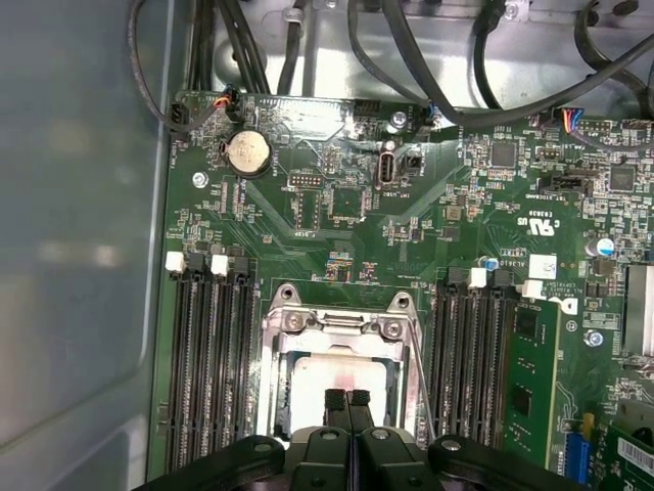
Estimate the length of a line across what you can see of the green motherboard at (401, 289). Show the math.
True size ~ 22.5 cm
Edges: (161, 286), (627, 292)
Apparent size = sqrt((627 - 161)**2 + (292 - 286)**2) = 466 px
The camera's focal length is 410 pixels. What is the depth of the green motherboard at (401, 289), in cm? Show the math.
Distance from the camera = focal length * true size / apparent size = 410 * 22.5 / 466 = 19.8 cm
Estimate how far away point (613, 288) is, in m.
0.193
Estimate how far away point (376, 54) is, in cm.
21.1
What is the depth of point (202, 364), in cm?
19.4
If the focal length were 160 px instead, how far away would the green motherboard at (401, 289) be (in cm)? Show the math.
Distance from the camera = focal length * true size / apparent size = 160 * 22.5 / 466 = 7.7 cm
